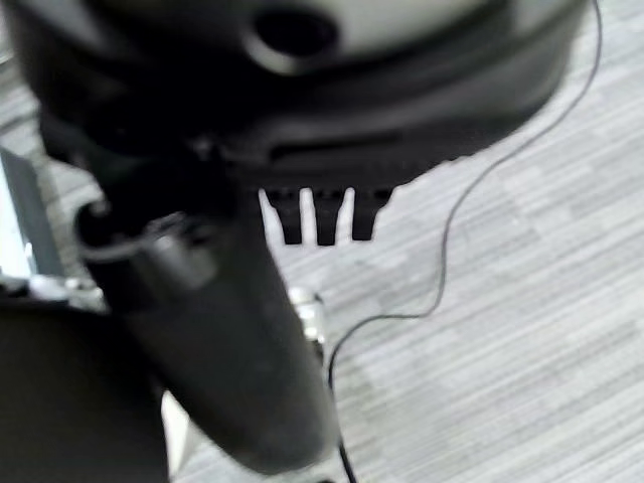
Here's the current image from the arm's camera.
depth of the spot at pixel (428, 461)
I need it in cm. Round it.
~62 centimetres.
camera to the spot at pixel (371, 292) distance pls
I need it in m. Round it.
~0.69 metres.
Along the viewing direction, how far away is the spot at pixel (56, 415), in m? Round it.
~0.10 metres.
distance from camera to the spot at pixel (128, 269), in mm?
~63 millimetres.
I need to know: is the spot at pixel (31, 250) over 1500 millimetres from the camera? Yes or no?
No.
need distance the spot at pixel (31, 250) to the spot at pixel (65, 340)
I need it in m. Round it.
~0.77 metres.
